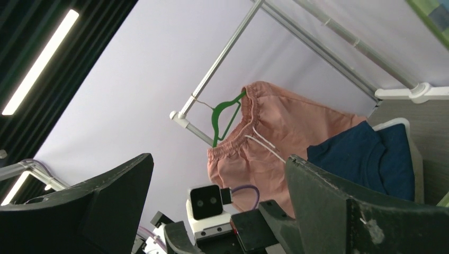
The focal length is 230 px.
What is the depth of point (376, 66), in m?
0.718
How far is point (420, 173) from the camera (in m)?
0.490
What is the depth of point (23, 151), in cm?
262.5
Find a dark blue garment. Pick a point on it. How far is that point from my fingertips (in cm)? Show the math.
Where the fingertips would meet: pixel (217, 157), depth ≈ 14.9 cm
Dark blue garment: pixel (364, 155), depth ≈ 49.8 cm
Ahead = object depth − fingertip depth = 49.8 − 14.9 = 34.9 cm
Right of the fingertips ≈ 31.4 cm
Down from the fingertips ≈ 3.9 cm
Distance = √(ahead² + right² + down²) = √(34.9² + 31.4² + 3.9²) = 47.1 cm
